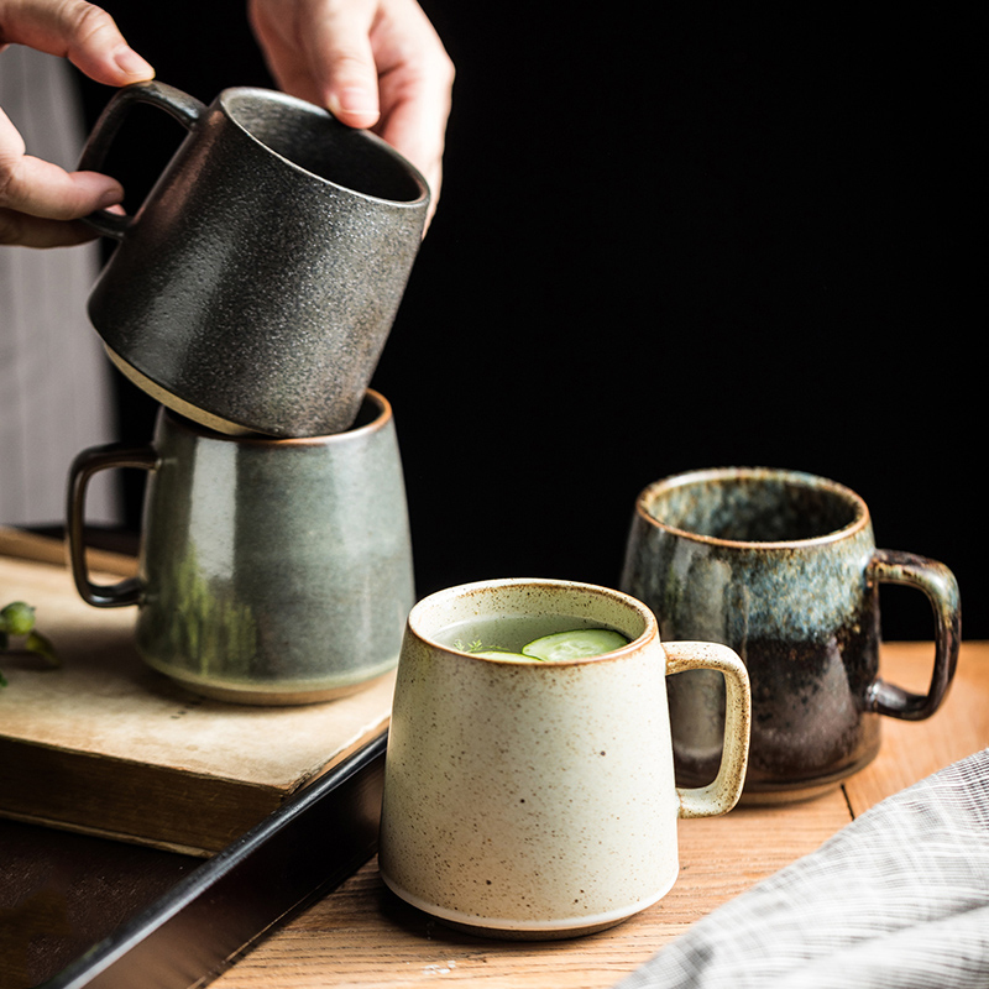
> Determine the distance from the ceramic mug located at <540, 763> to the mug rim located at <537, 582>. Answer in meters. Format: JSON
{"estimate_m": 0.079}
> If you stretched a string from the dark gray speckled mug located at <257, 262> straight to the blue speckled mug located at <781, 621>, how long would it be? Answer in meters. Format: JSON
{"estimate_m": 0.218}
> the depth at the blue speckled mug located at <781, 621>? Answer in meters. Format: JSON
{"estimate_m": 0.606}
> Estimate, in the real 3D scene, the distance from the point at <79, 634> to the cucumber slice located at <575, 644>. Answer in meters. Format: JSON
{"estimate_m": 0.263}
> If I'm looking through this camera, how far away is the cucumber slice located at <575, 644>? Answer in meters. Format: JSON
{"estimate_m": 0.553}
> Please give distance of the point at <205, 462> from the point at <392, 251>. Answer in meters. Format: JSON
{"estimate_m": 0.106}
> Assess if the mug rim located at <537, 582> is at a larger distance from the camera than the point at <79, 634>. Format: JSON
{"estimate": false}
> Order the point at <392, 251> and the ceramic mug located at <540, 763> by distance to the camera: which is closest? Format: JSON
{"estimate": "ceramic mug located at <540, 763>"}
